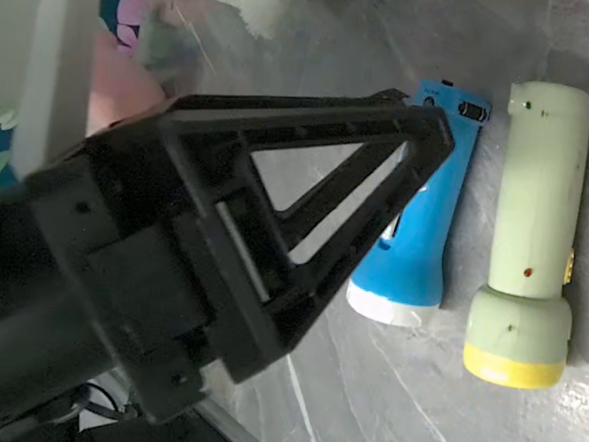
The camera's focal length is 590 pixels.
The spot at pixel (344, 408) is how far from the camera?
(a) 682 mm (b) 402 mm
b
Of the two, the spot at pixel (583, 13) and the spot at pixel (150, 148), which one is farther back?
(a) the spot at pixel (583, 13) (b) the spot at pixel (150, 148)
a
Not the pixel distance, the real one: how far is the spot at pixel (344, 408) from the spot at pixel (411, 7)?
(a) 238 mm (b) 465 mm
a
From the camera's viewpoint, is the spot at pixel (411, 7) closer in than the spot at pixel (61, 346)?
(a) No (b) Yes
a
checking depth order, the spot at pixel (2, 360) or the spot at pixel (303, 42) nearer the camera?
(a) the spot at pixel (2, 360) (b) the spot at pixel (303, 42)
a
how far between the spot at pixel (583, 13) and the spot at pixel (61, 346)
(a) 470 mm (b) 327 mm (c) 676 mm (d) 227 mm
d
